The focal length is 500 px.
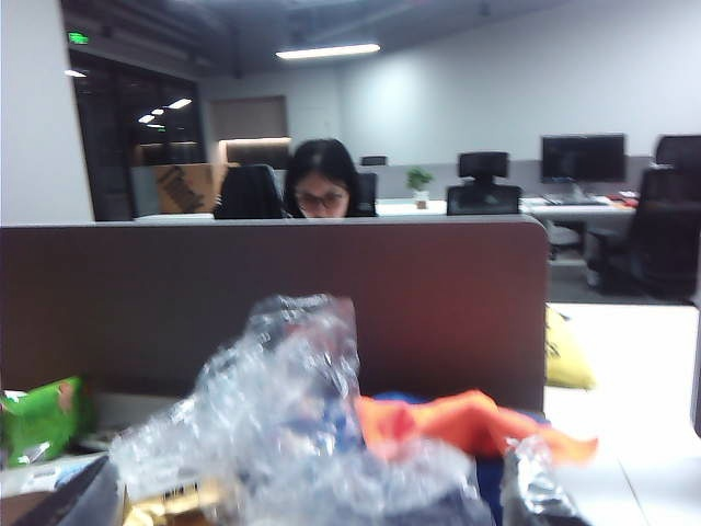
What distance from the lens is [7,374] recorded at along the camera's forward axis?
0.92 meters

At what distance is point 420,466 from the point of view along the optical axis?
15.92 inches

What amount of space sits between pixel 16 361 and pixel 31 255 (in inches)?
8.11

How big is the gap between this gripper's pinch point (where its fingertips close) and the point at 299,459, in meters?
0.47

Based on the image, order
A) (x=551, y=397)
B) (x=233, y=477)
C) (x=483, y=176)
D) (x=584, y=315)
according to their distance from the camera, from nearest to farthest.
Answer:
(x=233, y=477), (x=551, y=397), (x=584, y=315), (x=483, y=176)

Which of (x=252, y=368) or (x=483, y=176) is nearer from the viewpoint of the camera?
(x=252, y=368)

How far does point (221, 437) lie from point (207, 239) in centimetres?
32.6

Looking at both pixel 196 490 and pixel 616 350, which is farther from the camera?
pixel 616 350

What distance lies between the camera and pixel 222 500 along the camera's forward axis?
57.6 centimetres

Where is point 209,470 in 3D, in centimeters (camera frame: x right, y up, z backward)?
(-18.3, -26.1, -62.4)

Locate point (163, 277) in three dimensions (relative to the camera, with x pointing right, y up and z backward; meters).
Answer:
(-0.312, -0.026, -0.808)

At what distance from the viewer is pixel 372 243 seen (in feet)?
2.39

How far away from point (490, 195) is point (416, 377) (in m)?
2.24

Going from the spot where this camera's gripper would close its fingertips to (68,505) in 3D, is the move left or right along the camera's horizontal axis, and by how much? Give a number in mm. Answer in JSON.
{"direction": "left", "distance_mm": 36}

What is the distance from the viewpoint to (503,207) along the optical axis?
2.83 meters

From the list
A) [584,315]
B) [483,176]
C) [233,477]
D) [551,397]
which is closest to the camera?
[233,477]

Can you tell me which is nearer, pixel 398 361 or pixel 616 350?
pixel 398 361

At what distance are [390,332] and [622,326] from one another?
78.1cm

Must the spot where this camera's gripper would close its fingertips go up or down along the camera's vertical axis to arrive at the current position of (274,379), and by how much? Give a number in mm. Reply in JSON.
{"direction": "down", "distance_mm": 97}

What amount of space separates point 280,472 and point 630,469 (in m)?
0.50

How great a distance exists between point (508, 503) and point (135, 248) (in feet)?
2.69

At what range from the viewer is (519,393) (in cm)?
74.2

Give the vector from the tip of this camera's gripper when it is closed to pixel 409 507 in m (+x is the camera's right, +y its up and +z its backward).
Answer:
(0.052, -0.168, -0.321)

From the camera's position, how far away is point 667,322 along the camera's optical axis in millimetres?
1248

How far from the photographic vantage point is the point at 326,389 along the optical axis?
583mm

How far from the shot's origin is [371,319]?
0.76 meters

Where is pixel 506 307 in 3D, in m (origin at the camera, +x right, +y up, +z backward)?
(0.215, -0.066, -0.716)
